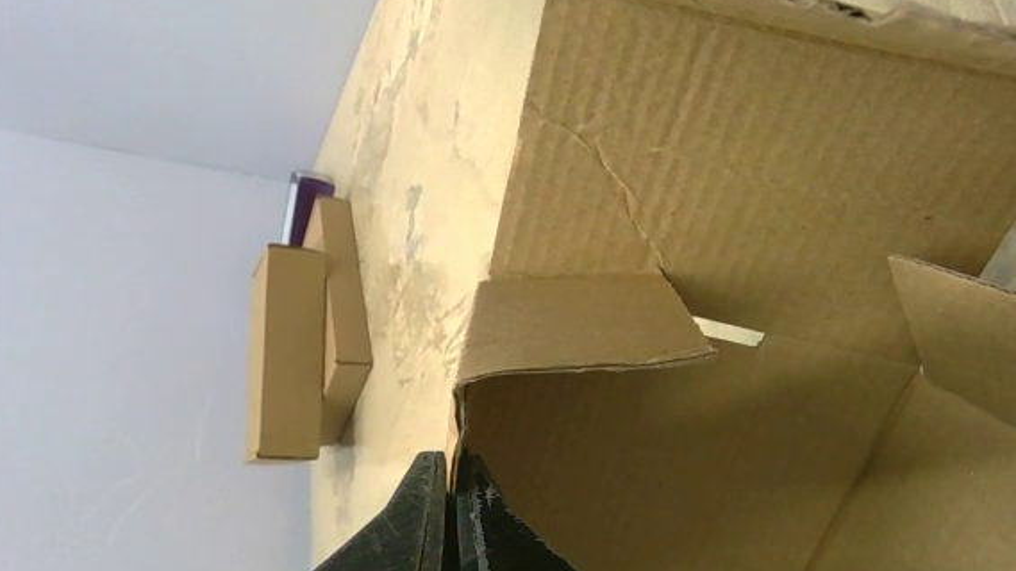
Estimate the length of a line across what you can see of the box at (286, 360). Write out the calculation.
True size ≈ 18.1 cm
Opposite edges: (283, 458), (290, 246)
Apparent size = √((290 - 283)² + (458 - 246)²) = 212 px
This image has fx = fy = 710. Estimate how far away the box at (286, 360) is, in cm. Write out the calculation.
Depth = focal length · true size / apparent size = 710 · 18.1 / 212 = 60.6 cm
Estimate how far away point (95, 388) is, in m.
0.740
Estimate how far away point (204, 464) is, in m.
0.761
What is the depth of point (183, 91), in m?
0.737
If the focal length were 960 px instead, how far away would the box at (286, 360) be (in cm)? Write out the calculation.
Depth = focal length · true size / apparent size = 960 · 18.1 / 212 = 82.0 cm
